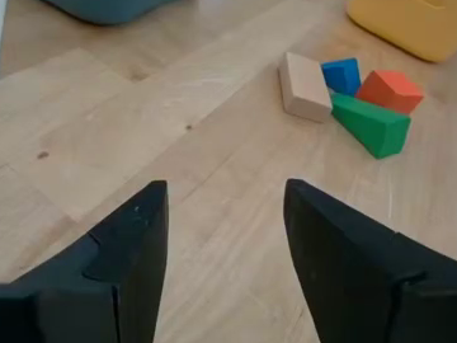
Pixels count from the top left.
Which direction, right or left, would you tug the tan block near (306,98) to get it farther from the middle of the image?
right
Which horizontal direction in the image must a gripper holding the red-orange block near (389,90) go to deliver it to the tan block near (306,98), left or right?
left
